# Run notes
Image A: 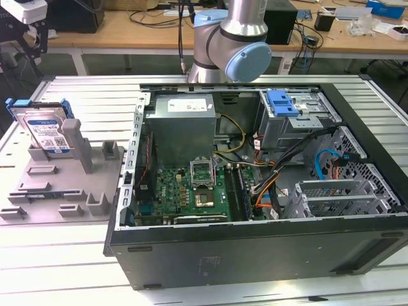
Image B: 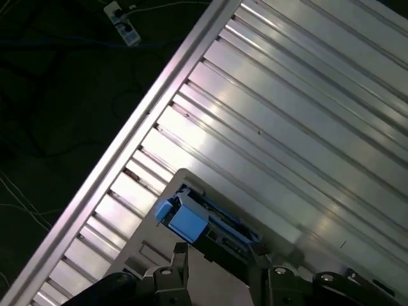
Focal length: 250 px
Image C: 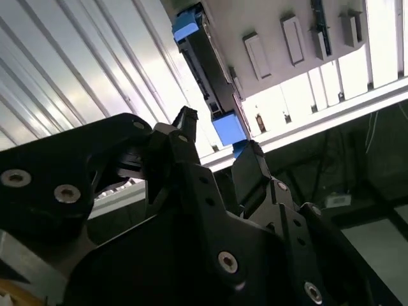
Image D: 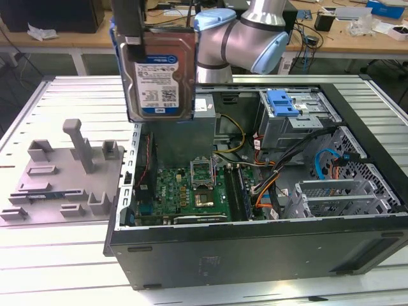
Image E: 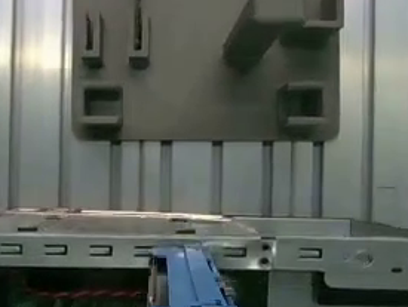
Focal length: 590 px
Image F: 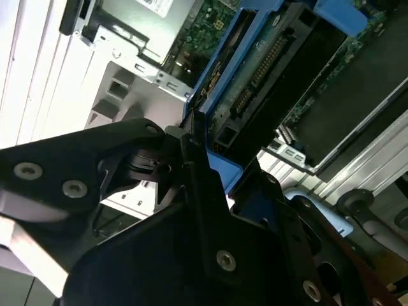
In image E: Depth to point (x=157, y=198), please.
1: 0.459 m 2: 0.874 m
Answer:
1
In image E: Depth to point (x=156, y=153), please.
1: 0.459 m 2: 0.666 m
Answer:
1
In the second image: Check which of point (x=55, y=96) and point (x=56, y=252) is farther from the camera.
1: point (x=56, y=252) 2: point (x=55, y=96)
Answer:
2
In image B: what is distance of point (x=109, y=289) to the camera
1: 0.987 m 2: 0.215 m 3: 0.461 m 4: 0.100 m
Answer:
4
